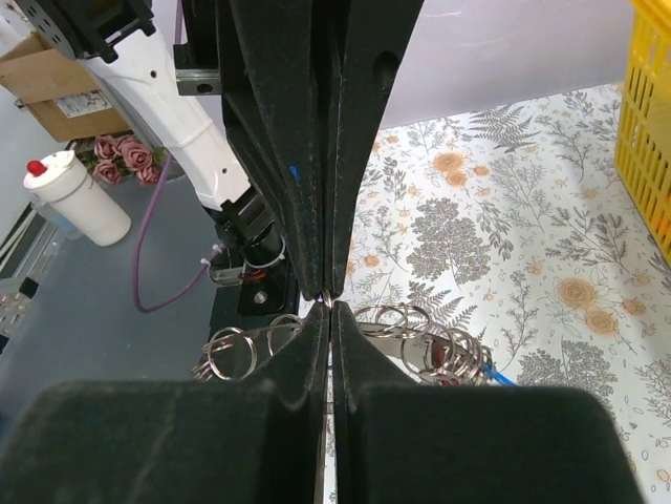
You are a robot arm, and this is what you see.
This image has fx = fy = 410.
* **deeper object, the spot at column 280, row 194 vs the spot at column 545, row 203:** spot at column 545, row 203
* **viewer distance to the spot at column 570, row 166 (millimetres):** 576
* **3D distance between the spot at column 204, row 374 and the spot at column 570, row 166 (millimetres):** 572
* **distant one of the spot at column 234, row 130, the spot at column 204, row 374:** spot at column 204, row 374
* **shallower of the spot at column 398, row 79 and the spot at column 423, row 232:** spot at column 423, row 232
